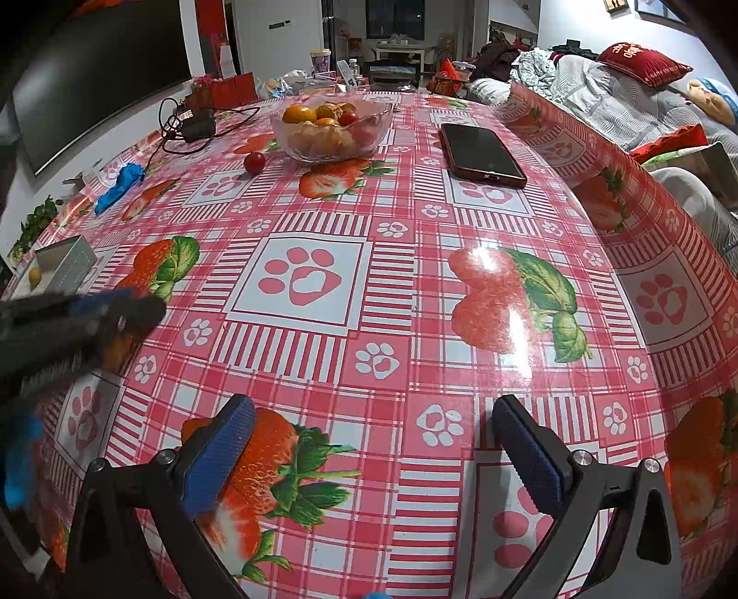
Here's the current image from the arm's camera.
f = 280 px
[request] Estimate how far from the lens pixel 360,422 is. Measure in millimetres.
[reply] 109
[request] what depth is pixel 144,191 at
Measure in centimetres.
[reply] 26.4
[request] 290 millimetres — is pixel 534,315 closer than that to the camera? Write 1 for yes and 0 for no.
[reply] 1
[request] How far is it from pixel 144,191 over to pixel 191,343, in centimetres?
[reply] 30.6
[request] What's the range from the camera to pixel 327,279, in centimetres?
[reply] 15.4
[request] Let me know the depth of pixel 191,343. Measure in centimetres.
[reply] 13.0
